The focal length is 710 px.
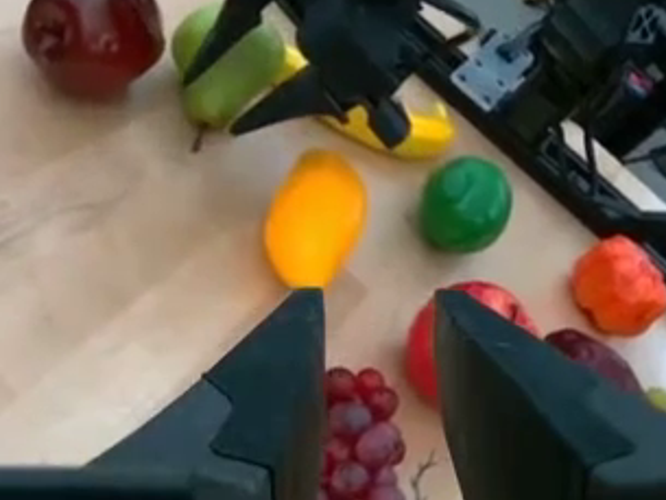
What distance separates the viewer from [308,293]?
0.339 feet

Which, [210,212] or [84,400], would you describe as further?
[210,212]

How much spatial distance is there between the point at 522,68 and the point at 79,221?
0.540 m

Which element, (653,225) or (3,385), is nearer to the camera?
(3,385)

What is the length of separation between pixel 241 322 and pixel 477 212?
0.641ft

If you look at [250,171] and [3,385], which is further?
[250,171]

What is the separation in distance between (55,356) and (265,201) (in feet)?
0.594

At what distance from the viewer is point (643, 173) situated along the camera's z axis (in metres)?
3.088

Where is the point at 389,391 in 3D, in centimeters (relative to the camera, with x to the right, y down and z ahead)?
(2.9, 7.3, 37.5)

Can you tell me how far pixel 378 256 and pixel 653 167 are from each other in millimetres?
3065

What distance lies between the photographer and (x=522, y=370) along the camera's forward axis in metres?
0.078

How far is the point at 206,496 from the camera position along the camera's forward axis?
4.0cm

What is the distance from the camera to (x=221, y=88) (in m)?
0.460

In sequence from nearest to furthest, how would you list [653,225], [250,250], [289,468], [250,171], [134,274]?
1. [289,468]
2. [134,274]
3. [250,250]
4. [250,171]
5. [653,225]

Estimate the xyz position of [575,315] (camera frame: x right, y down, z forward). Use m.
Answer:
(0.197, 0.053, 0.586)

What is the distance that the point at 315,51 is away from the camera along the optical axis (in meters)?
0.369

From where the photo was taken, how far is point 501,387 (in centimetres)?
7.7

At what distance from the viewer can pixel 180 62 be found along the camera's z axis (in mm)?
467

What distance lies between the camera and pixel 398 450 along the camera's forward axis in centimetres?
36.5

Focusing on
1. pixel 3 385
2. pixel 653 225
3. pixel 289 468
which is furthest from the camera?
pixel 653 225

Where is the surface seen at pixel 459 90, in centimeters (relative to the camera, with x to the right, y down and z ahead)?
(12.1, -15.4, 67.6)

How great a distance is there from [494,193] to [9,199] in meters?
0.322

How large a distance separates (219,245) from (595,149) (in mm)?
477
